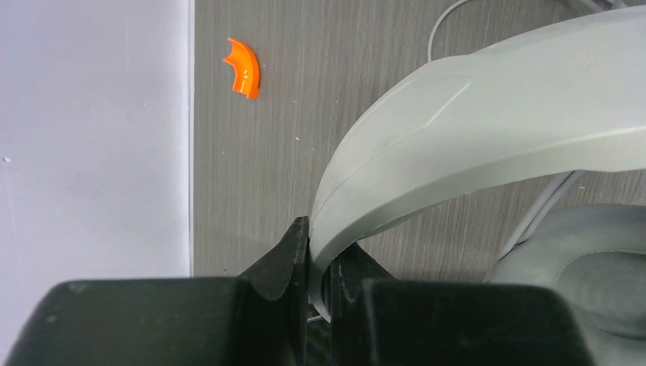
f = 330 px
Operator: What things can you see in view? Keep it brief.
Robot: An orange curved piece, a large pale grey curved object, a grey cushioned item, a cable, and black gripper parts
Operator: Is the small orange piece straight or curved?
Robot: Curved
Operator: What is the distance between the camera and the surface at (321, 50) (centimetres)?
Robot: I'd say 40.6 cm.
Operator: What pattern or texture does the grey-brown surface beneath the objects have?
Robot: It has fine streaks running along it, like wood grain.
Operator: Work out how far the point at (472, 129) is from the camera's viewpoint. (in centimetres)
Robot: Roughly 7.0 cm from the viewpoint.
